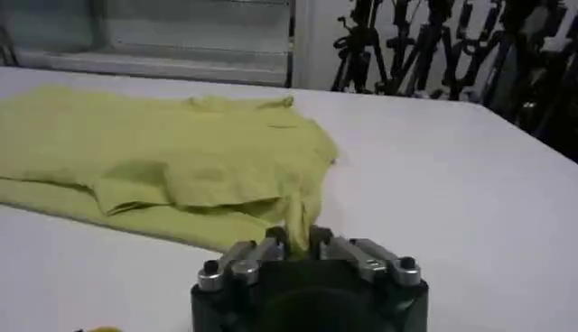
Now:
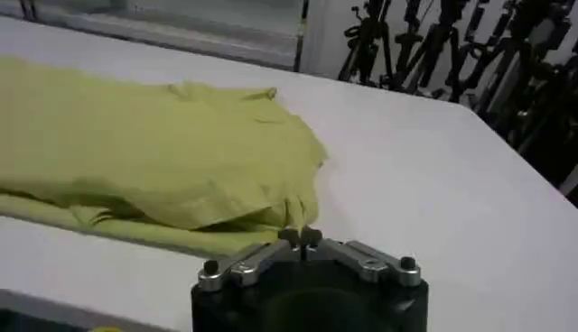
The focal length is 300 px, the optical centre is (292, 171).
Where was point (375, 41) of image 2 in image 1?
[366, 48]
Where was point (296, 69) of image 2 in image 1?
[289, 85]
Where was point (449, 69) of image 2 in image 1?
[444, 68]
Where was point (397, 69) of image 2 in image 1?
[392, 75]
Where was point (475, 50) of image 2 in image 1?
[468, 46]
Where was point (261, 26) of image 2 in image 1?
[248, 47]
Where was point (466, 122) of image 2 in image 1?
[482, 119]
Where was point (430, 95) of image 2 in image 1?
[428, 96]
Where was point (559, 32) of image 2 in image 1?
[554, 18]
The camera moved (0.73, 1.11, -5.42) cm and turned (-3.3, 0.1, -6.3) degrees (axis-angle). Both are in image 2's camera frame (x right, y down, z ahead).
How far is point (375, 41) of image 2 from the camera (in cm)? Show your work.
In image 1: (366, 48)
Lens distortion: small
Corrected for the turn = (366, 48) rotated by (3.3, -0.1, 6.3) degrees = (382, 37)
Shift in x = 382 − 375 = 7 px, too small to triangulate
Depth by eye ≈ 109.7 cm
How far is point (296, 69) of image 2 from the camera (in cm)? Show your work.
In image 1: (289, 85)
Lens distortion: small
Corrected for the turn = (289, 85) rotated by (3.3, -0.1, 6.3) degrees = (299, 66)
Shift in x = 299 − 296 = 3 px, too small to triangulate
Depth by eye ≈ 98.9 cm
